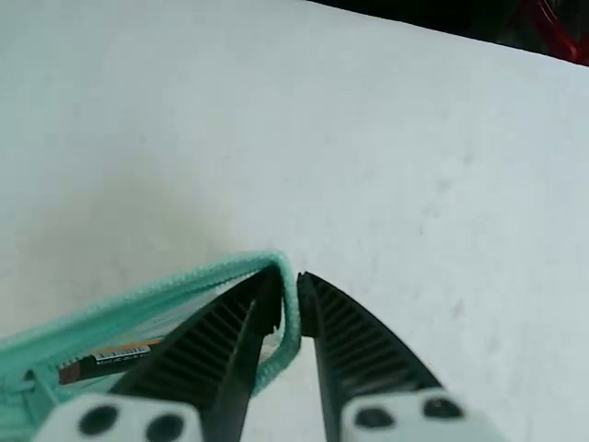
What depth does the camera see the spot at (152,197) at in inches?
12.1
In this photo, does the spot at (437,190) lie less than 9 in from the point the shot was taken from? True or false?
False
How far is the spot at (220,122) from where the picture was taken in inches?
12.6
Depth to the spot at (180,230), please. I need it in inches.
12.0
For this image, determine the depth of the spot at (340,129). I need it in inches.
12.3
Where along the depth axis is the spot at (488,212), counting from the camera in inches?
11.7
